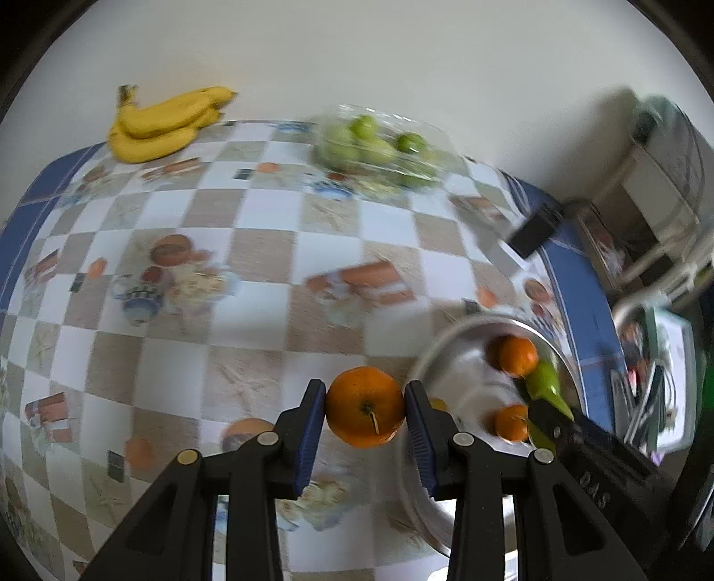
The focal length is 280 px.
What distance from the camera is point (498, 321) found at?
0.237 meters

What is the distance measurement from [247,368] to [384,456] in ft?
0.416

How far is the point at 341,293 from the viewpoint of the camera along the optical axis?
0.245 metres

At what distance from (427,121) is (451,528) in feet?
1.796

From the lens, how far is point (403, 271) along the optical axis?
0.894 feet

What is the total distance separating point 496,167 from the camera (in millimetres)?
444

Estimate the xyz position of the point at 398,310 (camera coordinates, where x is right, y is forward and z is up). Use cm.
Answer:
(3.3, 25.2, 0.4)

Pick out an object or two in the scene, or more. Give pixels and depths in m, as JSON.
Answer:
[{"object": "steel bowl", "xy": [428, 353], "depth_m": 0.204}]

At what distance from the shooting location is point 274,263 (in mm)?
241

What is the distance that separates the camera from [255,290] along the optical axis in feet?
0.745

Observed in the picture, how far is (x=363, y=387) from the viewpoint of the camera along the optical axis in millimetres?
111

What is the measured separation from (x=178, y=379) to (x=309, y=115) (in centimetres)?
42.3

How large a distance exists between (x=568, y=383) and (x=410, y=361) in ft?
0.625

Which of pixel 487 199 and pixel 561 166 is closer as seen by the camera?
pixel 487 199

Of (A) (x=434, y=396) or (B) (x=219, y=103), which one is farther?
(B) (x=219, y=103)

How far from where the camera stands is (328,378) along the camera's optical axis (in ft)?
0.694

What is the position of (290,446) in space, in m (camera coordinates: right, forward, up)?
(-0.021, 0.072, -0.038)

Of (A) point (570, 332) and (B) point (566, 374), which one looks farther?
(A) point (570, 332)
